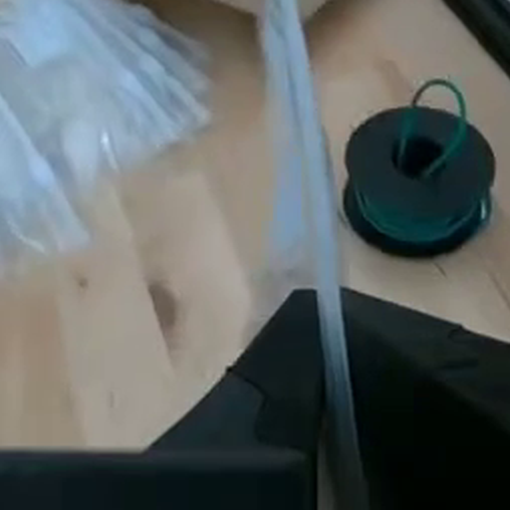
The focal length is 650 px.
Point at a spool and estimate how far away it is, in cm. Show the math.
Pixel: (420, 155)
Endpoints: (347, 219), (485, 140)
Size in the image = √((485 − 347)² + (219 − 140)²) = 159 px
Physical size ≈ 7.4 cm
Depth = focal length × physical size ÷ size in the image = 650 × 7.4 ÷ 159 = 30.3 cm
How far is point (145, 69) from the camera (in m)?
0.387
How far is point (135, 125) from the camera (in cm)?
36.6
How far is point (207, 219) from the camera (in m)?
0.330
